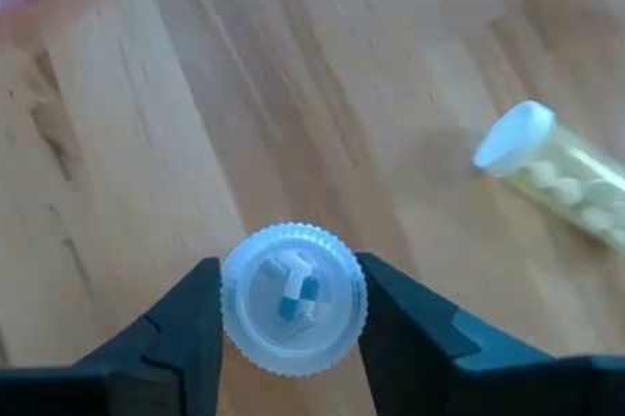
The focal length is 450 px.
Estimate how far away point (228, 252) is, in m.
0.157
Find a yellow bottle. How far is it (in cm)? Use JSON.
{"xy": [531, 154], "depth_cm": 14.5}
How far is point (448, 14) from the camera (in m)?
0.175
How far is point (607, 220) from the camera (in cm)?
15.5
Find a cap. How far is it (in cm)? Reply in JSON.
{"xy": [295, 286], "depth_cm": 9.0}
